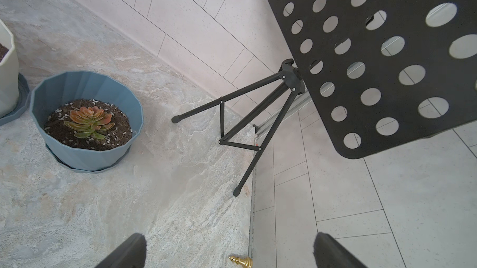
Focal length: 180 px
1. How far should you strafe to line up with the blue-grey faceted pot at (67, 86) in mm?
left 268 mm
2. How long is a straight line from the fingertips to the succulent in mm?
317 mm
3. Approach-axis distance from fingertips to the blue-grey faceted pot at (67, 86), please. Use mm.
233 mm
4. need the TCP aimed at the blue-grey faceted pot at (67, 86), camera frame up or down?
up
